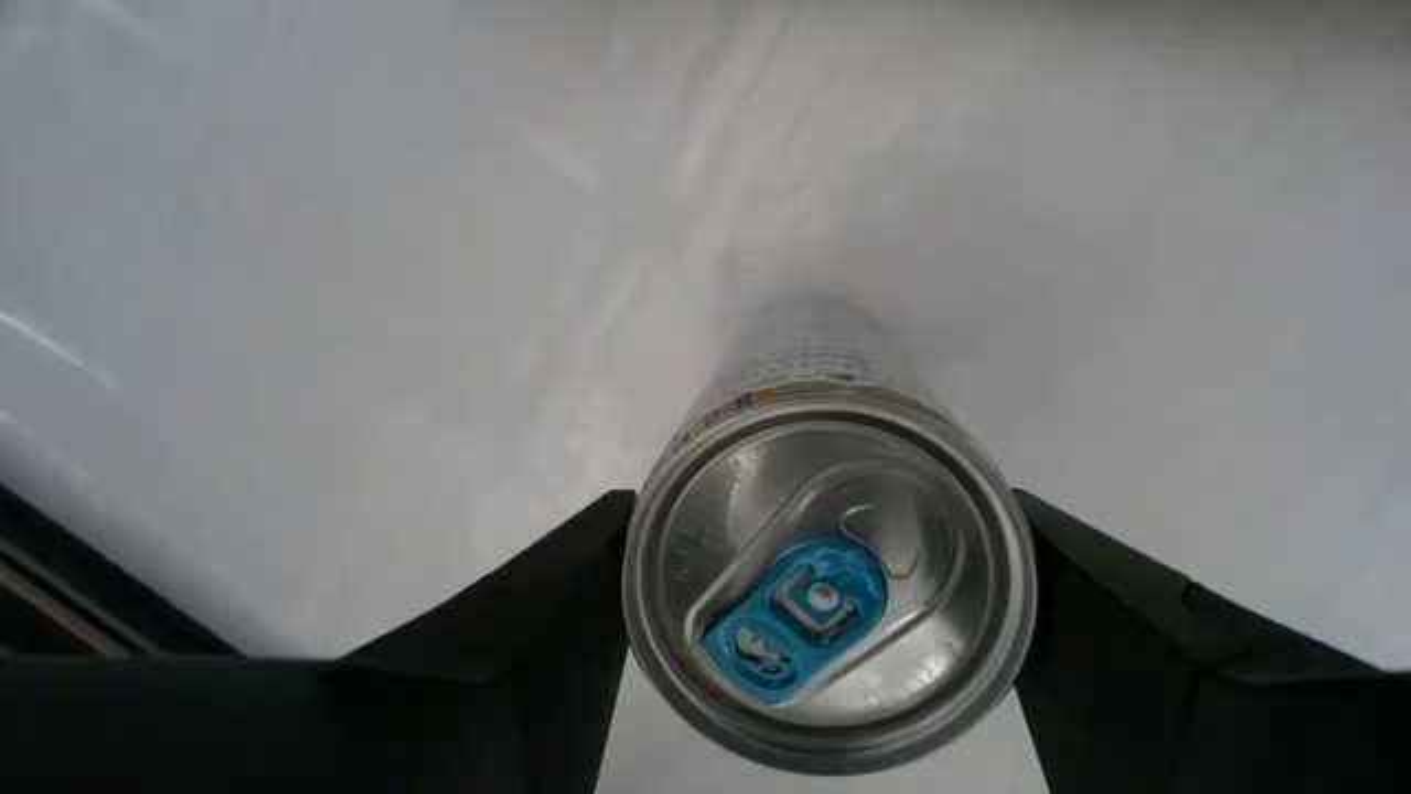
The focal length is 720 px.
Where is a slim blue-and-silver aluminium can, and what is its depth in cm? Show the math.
Pixel: (830, 570)
Edge pixels: (661, 688), (967, 432)
Span in pixels = sqrt((967 - 661)^2 + (688 - 432)^2) = 399 px
Actual span: about 5.0 cm
Depth = focal length * actual span / span in pixels = 720 * 5.0 / 399 = 9.0 cm
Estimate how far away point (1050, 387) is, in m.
0.21
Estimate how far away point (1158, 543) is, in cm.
21.7
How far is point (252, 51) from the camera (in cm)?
23.2
